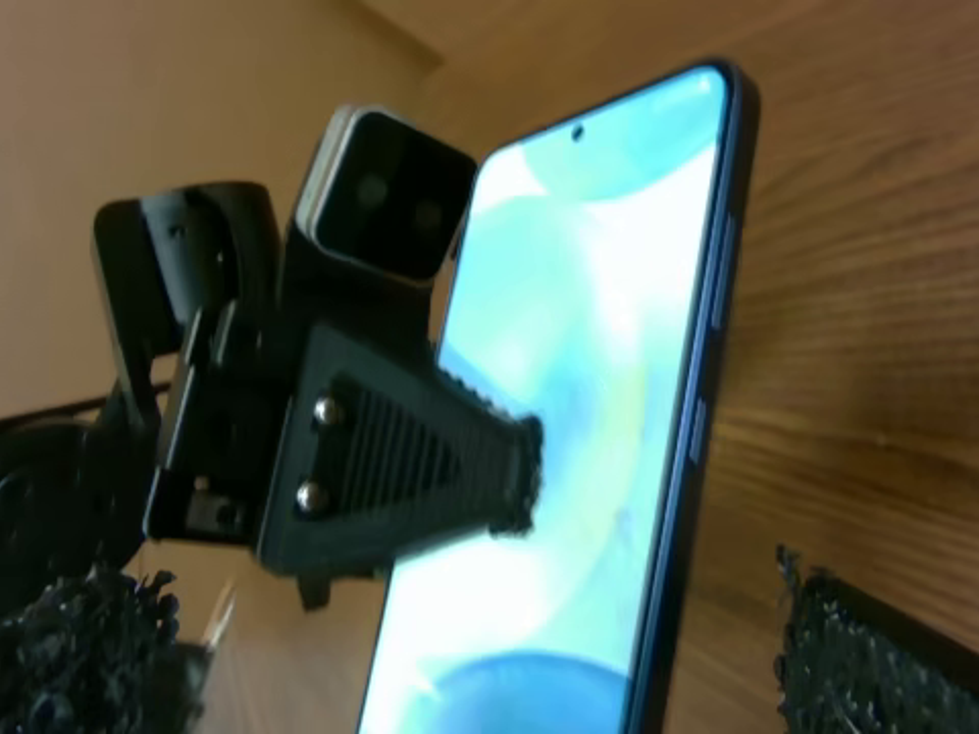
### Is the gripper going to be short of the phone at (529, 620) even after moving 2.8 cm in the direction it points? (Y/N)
N

